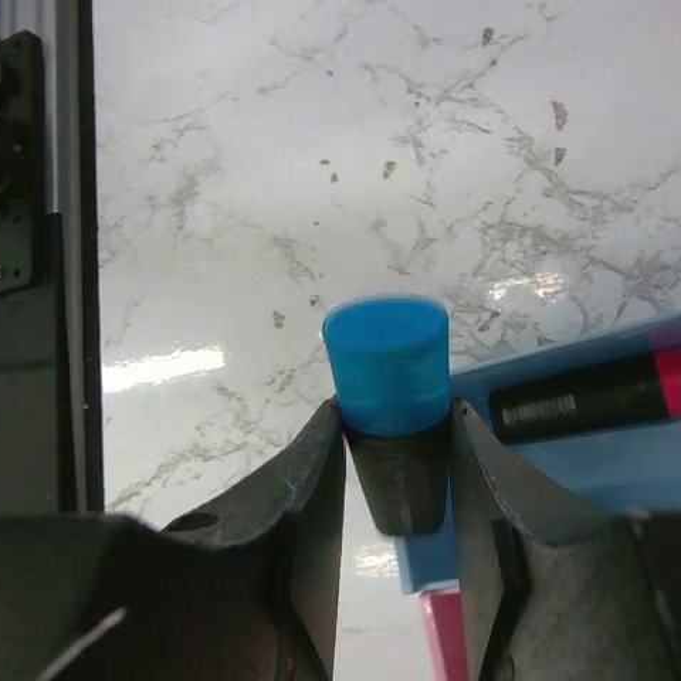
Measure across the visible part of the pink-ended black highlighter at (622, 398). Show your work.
Physical span ≈ 2.7 cm
Endpoints: (614, 361), (628, 425)
Span in the image = √((628 − 614)² + (425 − 361)²) = 66 px
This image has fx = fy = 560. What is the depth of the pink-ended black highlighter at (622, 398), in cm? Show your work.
Distance from the camera = focal length × physical span / span in the image = 560 × 2.7 / 66 = 22.9 cm
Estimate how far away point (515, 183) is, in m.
0.276
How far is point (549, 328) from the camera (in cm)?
26.2
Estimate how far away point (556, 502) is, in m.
0.083
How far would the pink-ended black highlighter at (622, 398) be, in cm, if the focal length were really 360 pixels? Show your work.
Distance from the camera = focal length × physical span / span in the image = 360 × 2.7 / 66 = 14.7 cm
